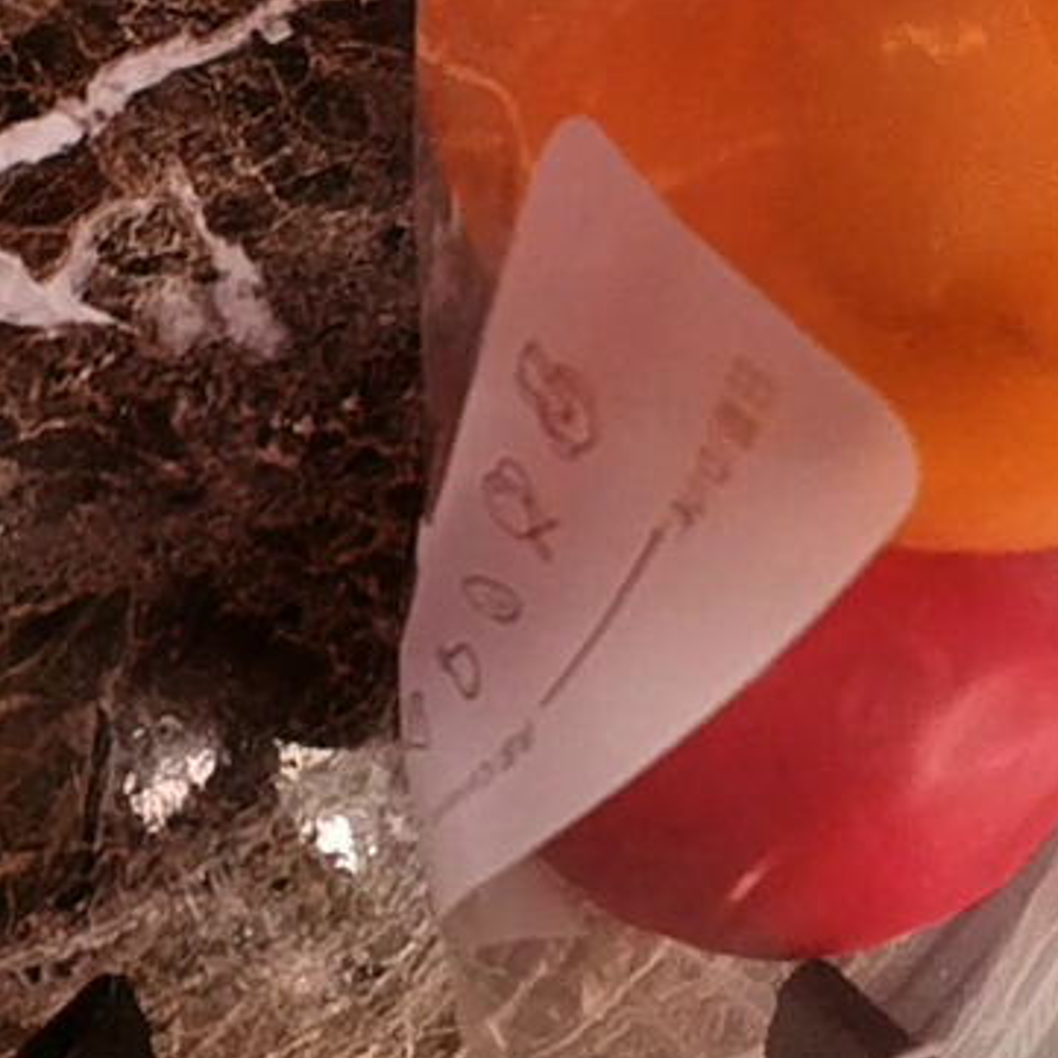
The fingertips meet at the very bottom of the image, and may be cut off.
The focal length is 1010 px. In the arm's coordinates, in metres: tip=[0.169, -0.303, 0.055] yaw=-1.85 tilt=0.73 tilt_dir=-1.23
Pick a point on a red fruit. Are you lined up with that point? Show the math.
Red fruit: pixel (907, 754)
Going straight down, the gripper lands at: (271, 887)
Gap right in the picture ≈ 0.019 m
Gap up in the picture ≈ 0.033 m
Picture right, in the arm's axes = (cos(yaw), sin(yaw)) = (cos(-1.85), sin(-1.85)) = (-0.276, -0.961)
Picture up, in the arm's axes = (-sin(yaw), cos(yaw)) = (0.961, -0.276)
Move = gap right × picture right + gap up × picture up = 0.019 × (-0.276, -0.961) + 0.033 × (0.961, -0.276) = (0.026, -0.027) m
Target = tip + move = (0.169, -0.303) + (0.026, -0.027) = (0.195, -0.330) m
Distance to move = √(0.026² + (-0.027)²) = 0.037 m
Lined up (within 0.02 m)? 0.037 ≥ 0.02, so no
